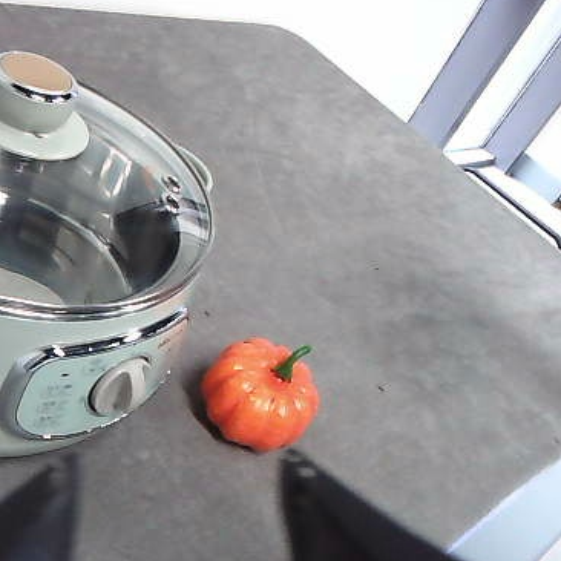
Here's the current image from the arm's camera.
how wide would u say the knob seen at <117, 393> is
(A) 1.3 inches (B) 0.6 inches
A

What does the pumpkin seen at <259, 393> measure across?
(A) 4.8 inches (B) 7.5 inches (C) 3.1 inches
C

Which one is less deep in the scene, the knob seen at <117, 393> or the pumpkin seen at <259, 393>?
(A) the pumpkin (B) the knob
B

